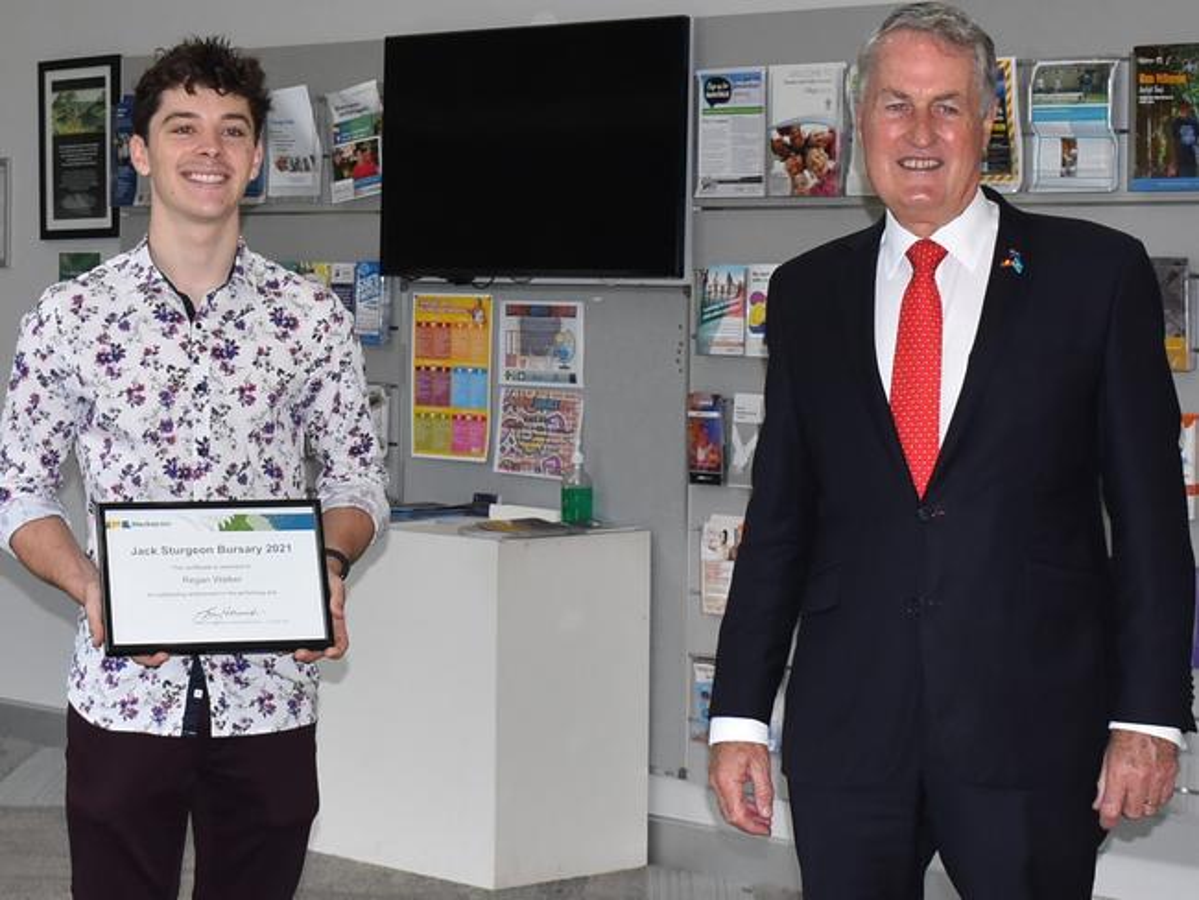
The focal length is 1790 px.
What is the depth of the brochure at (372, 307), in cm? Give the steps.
Opposite edges: (372, 260), (372, 345)
Real size ~ 22.8 cm
Size in pixels = 345 - 260 = 85 px
Depth = focal length * real size / size in pixels = 1790 * 22.8 / 85 = 480.1 cm
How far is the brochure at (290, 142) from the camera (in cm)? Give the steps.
Opposite edges: (294, 86), (294, 198)
Real size ~ 31.0 cm
Size in pixels = 198 - 86 = 112 px
Depth = focal length * real size / size in pixels = 1790 * 31.0 / 112 = 495.4 cm
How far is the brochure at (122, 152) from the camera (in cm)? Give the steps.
Opposite edges: (126, 94), (126, 207)
Real size ~ 33.6 cm
Size in pixels = 207 - 94 = 113 px
Depth = focal length * real size / size in pixels = 1790 * 33.6 / 113 = 532.2 cm
